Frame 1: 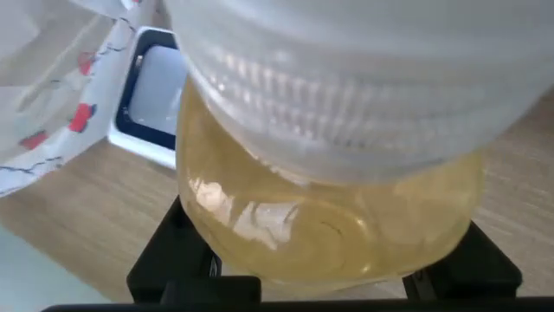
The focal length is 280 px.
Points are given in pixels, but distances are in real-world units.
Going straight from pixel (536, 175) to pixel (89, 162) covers 39.9 cm.
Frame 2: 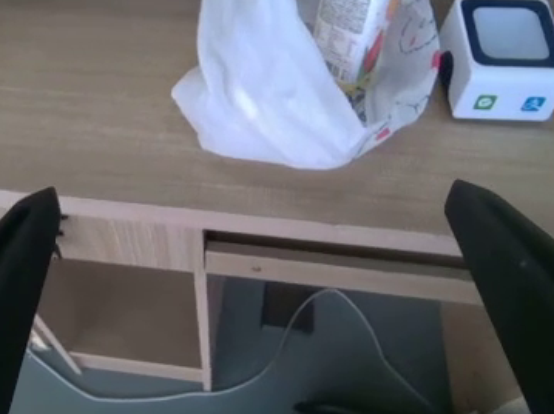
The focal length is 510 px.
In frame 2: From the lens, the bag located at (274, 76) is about 40.8 cm away.
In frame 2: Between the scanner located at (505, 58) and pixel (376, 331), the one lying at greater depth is pixel (376, 331).
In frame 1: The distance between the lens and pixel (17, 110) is 32.9 cm.
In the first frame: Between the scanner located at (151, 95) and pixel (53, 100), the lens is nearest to the scanner located at (151, 95).
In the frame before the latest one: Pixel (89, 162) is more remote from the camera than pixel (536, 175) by 8.3 cm.
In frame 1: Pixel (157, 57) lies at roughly 22.4 cm from the camera.
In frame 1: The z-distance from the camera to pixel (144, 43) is 22.9 cm.
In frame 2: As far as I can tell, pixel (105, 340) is 92.6 cm from the camera.
